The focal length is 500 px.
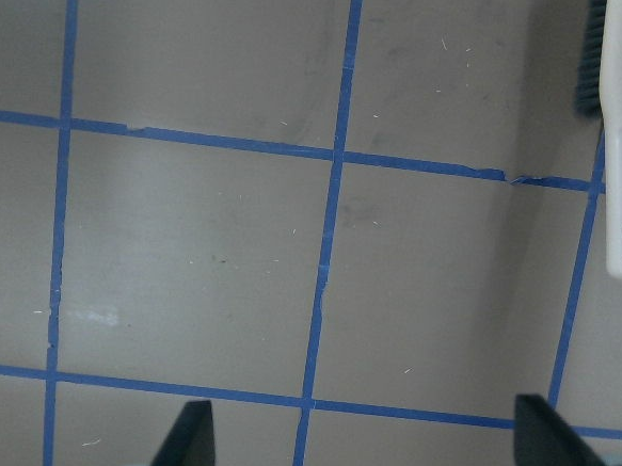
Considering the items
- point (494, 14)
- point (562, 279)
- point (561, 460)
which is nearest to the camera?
point (561, 460)

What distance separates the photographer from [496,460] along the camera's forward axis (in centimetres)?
48.7

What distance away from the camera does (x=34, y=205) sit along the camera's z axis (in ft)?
1.489

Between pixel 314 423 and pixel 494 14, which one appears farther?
pixel 314 423

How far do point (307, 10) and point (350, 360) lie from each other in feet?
1.053

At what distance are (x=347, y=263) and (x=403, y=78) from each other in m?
0.174

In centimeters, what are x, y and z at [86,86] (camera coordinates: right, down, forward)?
(-19.7, -12.8, 43.8)

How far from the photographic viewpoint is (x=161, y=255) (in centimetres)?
46.0

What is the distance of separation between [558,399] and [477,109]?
29.1cm

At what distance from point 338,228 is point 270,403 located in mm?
182

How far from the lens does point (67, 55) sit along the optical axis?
43.5 cm

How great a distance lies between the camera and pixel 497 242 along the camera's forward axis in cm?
45.5

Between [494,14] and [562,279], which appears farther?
[562,279]

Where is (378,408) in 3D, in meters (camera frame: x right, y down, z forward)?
(0.065, 0.171, 0.480)

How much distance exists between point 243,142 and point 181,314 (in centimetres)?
17.0

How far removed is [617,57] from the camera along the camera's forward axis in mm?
375

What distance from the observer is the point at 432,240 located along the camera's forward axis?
0.455m

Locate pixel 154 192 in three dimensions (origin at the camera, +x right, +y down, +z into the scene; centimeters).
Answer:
(-14.2, -3.7, 45.1)

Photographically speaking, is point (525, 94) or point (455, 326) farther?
point (455, 326)

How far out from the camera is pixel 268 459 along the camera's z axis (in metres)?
0.489

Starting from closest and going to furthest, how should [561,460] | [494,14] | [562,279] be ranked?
[561,460], [494,14], [562,279]

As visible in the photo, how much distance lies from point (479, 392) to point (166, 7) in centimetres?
45.5

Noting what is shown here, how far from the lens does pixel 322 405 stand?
48.0 centimetres
